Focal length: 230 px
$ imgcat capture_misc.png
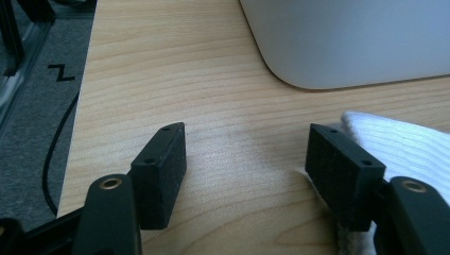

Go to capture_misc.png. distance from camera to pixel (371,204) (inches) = 2.9
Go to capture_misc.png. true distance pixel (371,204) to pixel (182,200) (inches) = 3.8
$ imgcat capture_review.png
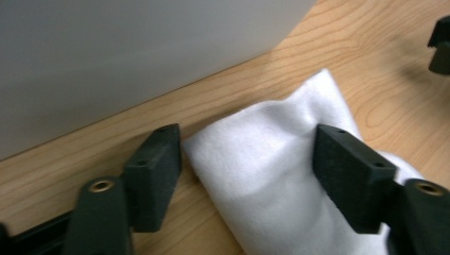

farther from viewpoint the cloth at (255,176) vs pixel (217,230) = pixel (217,230)
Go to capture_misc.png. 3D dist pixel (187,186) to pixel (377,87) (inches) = 6.6
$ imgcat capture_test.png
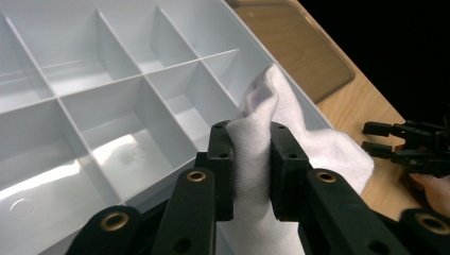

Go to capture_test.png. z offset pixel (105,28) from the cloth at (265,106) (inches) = 5.4
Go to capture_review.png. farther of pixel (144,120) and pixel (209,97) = pixel (209,97)
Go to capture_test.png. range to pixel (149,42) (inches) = 11.9
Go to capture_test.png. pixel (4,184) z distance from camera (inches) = 6.9
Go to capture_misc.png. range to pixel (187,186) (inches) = 5.5
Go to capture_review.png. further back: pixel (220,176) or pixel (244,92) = pixel (244,92)
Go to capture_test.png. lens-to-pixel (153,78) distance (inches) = 8.8
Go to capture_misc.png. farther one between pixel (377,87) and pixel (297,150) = pixel (377,87)
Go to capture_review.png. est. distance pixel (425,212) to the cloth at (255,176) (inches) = 2.0
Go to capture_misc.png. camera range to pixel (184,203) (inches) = 5.3
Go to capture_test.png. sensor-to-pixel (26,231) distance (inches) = 6.6
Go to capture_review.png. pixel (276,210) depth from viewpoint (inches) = 3.6
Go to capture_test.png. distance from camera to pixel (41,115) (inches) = 6.7
